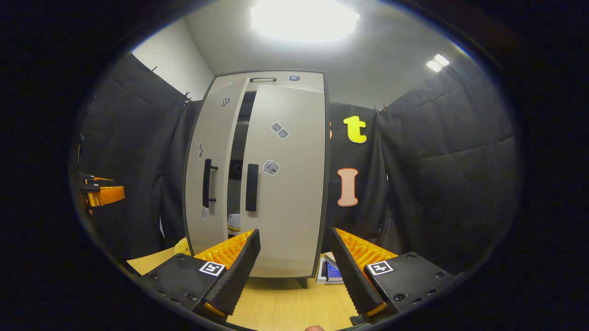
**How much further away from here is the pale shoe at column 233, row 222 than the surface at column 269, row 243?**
With the surface at column 269, row 243 set to zero depth, the pale shoe at column 233, row 222 sits at 8.3 cm.

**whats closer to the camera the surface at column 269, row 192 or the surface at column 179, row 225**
Measured from the camera, the closer of the surface at column 269, row 192 and the surface at column 179, row 225 is the surface at column 269, row 192.

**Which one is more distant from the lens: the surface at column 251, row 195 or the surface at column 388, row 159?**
Between the surface at column 251, row 195 and the surface at column 388, row 159, the greater distance from the camera belongs to the surface at column 388, row 159.

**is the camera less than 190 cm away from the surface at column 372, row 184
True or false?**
True.

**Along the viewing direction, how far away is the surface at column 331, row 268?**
The depth of the surface at column 331, row 268 is 53.4 cm.

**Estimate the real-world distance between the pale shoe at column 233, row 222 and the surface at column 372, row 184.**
The surface at column 372, row 184 lies at a distance from the pale shoe at column 233, row 222 of about 104.4 cm.

